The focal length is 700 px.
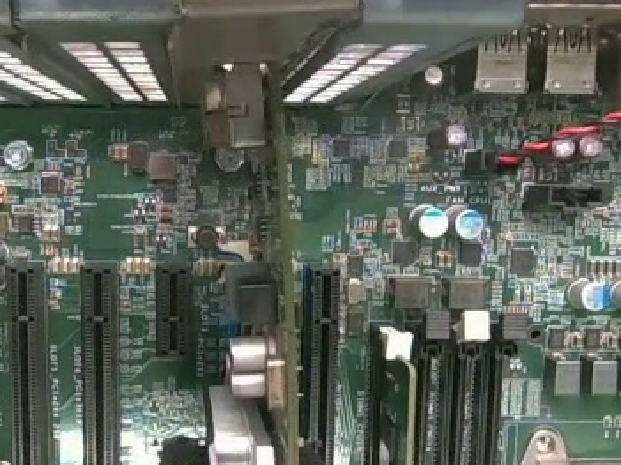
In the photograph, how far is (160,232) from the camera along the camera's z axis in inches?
7.54

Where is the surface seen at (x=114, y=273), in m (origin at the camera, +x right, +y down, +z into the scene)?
(-0.054, 0.011, 0.187)

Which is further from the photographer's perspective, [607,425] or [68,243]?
[607,425]

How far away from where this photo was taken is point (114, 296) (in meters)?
0.189

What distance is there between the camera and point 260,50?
4.08 inches

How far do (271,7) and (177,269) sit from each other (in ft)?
0.365

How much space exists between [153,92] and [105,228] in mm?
48

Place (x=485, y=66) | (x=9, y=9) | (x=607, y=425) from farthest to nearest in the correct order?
(x=607, y=425) > (x=485, y=66) > (x=9, y=9)

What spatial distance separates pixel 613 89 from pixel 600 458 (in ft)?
0.350

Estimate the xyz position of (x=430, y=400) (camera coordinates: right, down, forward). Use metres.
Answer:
(0.034, 0.048, 0.206)

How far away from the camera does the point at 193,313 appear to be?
195 mm

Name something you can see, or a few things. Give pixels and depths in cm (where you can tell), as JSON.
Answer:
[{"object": "gpu", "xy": [278, 253]}, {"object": "motherboard", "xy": [89, 184], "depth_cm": 18.8}]

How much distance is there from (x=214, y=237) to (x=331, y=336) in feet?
0.138

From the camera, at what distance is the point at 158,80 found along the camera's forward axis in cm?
13.9

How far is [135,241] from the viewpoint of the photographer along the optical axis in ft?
0.626

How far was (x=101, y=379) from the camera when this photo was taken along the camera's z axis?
0.192m

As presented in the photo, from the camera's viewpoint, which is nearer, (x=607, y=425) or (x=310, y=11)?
(x=310, y=11)

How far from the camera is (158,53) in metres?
0.108
